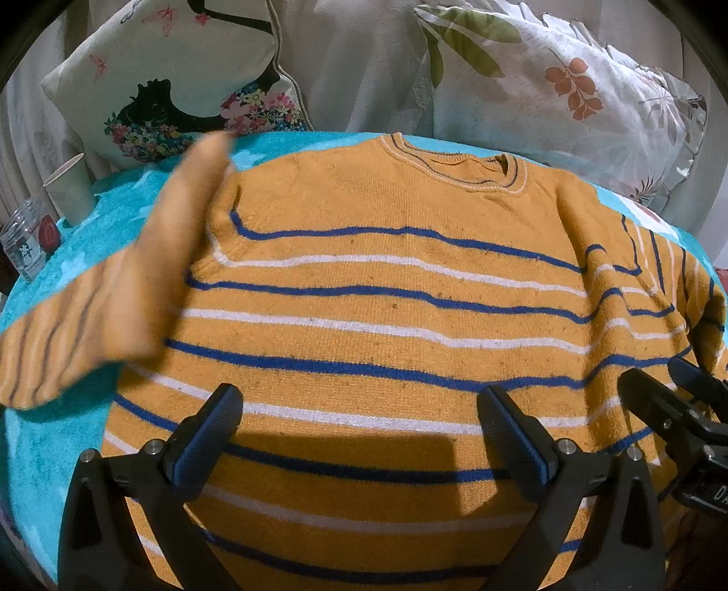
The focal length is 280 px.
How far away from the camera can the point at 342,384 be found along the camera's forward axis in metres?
0.104

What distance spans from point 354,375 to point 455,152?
0.253 meters

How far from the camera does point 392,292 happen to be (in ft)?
0.428

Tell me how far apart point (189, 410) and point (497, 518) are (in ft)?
0.438

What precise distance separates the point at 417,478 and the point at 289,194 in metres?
0.185

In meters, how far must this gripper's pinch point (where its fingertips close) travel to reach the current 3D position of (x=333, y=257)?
0.062

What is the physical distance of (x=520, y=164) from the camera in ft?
0.715

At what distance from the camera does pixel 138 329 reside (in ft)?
0.332

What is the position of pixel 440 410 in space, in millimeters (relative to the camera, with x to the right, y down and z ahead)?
(31, 41, 98)

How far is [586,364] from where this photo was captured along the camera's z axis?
10.6cm

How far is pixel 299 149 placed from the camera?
0.254 metres

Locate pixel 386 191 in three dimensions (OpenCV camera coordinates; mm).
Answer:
(19, -80, 187)

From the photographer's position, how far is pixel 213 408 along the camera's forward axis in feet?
0.268

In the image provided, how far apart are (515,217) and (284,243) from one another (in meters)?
0.163

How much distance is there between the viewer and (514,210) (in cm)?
18.3

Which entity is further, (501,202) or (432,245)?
(501,202)

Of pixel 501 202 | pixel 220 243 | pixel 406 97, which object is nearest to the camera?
pixel 220 243

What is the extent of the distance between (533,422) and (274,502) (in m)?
0.093

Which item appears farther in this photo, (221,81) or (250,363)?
(221,81)

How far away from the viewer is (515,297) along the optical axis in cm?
13.4

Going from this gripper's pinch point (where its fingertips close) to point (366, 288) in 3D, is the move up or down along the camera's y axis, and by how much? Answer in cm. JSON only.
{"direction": "up", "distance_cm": 4.2}

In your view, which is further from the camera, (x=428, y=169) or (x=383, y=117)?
(x=383, y=117)

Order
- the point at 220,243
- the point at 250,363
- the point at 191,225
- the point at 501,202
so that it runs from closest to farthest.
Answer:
the point at 250,363
the point at 191,225
the point at 220,243
the point at 501,202

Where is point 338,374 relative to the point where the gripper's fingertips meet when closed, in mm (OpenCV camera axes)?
(-8, -7, -24)

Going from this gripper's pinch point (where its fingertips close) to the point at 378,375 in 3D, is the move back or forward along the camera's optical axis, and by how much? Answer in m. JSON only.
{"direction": "back", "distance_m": 0.024}

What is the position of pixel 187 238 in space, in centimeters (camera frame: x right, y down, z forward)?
(-9.5, -3.6, 13.0)
